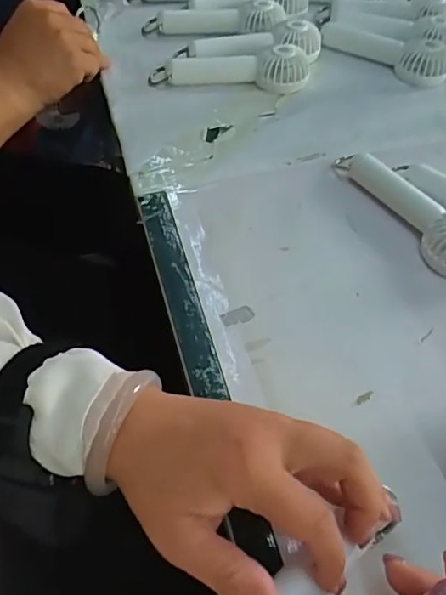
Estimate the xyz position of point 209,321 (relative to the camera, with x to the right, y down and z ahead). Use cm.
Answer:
(-1.0, 1.7, 37.1)

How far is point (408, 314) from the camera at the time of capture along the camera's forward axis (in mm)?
381

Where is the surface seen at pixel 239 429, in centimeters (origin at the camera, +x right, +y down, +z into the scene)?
(0.8, 6.4, 24.9)

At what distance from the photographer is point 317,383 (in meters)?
0.34

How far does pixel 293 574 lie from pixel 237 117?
0.42 metres

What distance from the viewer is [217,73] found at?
21.91 inches

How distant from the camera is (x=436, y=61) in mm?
556

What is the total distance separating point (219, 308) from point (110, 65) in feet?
1.14

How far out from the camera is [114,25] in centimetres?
64.2

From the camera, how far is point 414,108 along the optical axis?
0.54 metres

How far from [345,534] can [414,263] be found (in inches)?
9.16

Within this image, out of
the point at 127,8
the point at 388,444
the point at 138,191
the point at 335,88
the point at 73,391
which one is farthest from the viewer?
the point at 127,8

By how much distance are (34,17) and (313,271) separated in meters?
0.34

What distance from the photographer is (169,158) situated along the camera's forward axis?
1.573 feet

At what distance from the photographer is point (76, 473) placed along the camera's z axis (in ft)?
0.88

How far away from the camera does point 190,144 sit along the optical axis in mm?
490

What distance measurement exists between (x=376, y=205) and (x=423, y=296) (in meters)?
0.10

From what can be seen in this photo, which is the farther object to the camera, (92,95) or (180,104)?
(92,95)

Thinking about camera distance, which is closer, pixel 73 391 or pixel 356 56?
pixel 73 391

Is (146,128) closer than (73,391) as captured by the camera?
No

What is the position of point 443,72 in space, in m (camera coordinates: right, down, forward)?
(0.236, -0.240, 0.560)

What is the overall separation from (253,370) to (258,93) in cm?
33.2

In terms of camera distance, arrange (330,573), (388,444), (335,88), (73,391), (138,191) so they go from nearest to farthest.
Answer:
(330,573), (73,391), (388,444), (138,191), (335,88)
